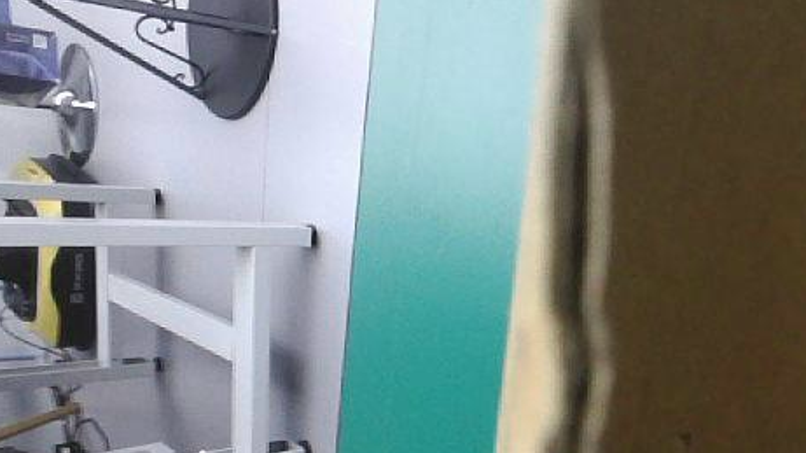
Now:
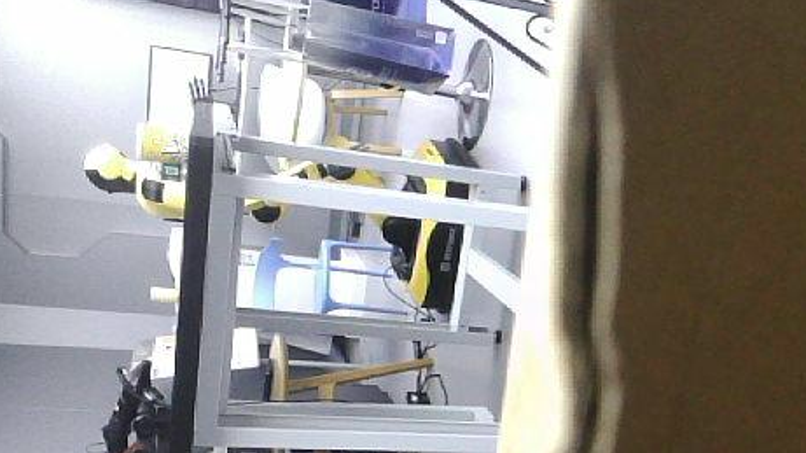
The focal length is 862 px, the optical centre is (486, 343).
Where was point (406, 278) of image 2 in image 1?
[29, 317]
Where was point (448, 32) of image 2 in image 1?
[47, 35]
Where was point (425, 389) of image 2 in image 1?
[77, 438]
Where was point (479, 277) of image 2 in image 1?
[126, 302]
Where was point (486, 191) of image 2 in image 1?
[115, 208]
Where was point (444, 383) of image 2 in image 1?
[101, 427]
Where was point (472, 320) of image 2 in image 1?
[125, 351]
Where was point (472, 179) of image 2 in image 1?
[96, 196]
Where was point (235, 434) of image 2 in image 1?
out of view
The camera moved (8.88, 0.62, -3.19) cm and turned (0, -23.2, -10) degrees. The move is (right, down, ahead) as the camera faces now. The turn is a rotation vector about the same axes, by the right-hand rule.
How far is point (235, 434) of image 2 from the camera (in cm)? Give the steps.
Same point in image 1: out of view, so can't triangulate
Estimated depth ≈ 182.8 cm
